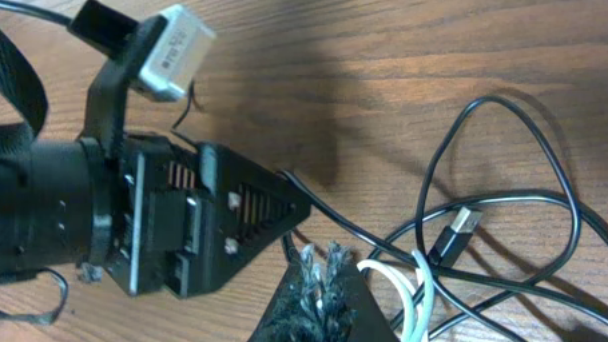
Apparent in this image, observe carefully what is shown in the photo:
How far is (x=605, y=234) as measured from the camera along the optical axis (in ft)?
0.630

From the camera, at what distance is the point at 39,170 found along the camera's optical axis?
177 mm

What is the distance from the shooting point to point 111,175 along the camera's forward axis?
0.192 m

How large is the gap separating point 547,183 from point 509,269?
0.046 m

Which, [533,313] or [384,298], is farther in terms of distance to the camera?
[384,298]

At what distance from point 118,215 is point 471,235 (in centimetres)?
17.0

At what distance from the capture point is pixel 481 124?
0.231m

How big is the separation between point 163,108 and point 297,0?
155 mm

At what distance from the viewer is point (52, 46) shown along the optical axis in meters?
0.537

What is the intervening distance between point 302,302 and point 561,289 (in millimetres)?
173

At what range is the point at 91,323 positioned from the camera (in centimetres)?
38.6

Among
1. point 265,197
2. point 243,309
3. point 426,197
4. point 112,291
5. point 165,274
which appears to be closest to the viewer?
point 165,274

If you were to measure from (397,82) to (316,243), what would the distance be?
0.369 ft

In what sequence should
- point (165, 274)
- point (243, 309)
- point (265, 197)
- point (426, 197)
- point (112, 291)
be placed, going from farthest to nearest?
point (112, 291), point (243, 309), point (426, 197), point (265, 197), point (165, 274)

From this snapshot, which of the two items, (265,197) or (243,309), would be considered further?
(243,309)

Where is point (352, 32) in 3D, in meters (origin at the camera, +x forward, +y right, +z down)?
(0.288, 0.033, -0.094)

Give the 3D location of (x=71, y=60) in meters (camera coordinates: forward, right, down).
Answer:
(0.500, -0.271, -0.129)

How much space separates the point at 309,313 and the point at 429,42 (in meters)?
0.222

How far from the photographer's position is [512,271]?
211mm

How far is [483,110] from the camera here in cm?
23.2

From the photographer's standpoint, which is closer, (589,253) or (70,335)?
(589,253)

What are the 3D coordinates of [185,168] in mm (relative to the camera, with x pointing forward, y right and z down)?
(192, -52, -1)

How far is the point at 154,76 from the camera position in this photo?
198 millimetres
